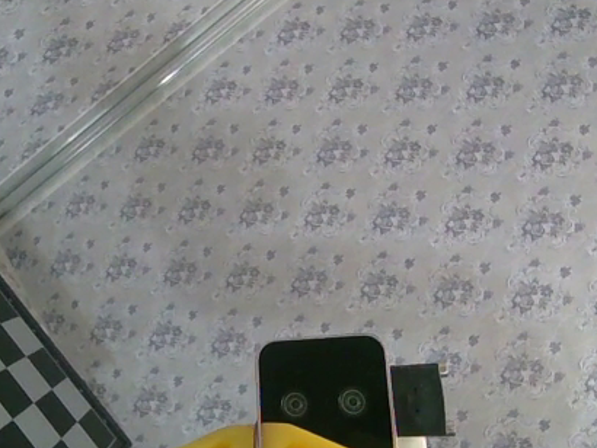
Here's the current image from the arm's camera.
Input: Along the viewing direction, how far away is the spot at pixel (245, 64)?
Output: It's about 0.771 meters away.
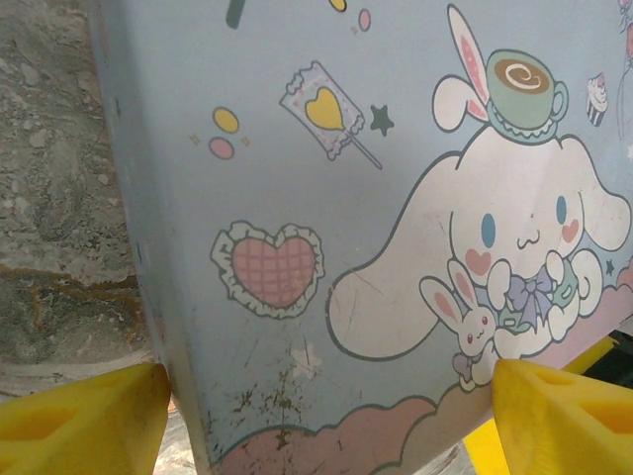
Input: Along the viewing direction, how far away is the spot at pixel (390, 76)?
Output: It's about 0.085 meters away.
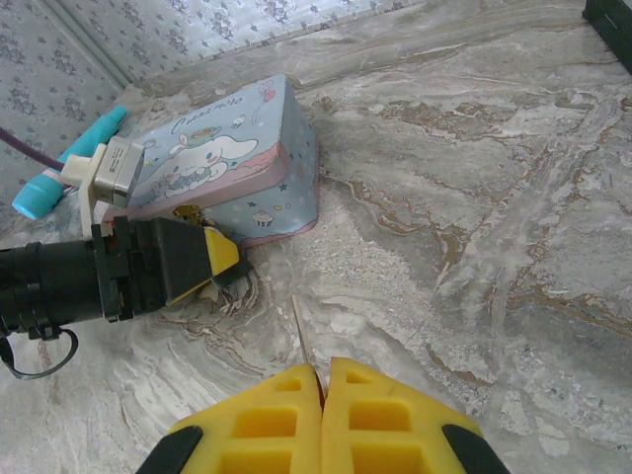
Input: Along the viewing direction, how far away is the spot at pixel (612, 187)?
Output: It's about 0.230 meters away.
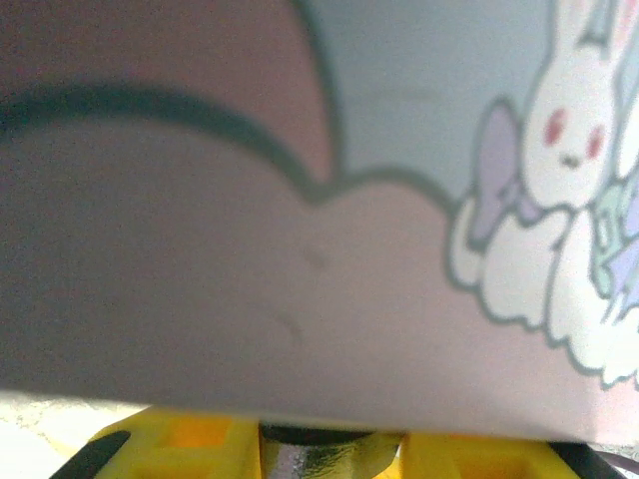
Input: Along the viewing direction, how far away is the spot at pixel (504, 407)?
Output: It's about 0.052 meters away.
